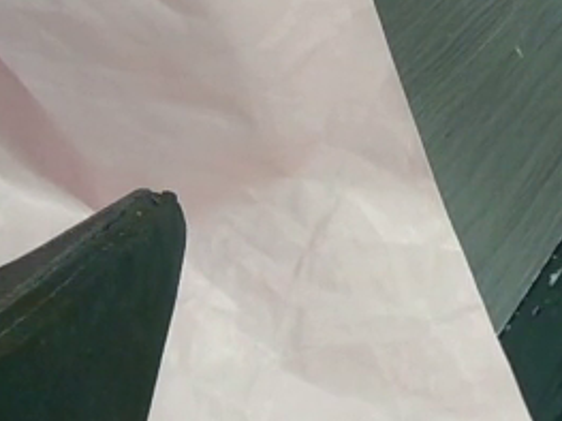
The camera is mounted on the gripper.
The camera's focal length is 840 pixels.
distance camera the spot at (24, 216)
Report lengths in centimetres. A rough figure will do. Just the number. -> 34
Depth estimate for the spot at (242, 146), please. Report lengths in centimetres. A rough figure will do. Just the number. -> 35
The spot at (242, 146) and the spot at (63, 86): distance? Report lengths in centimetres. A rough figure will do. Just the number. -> 7
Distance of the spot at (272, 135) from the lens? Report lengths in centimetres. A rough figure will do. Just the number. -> 35
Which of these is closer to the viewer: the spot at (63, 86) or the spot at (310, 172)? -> spot at (63, 86)
